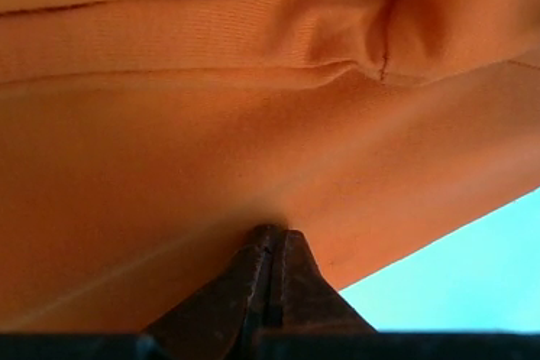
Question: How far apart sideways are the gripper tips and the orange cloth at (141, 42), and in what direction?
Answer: Approximately 0.7 in to the left.

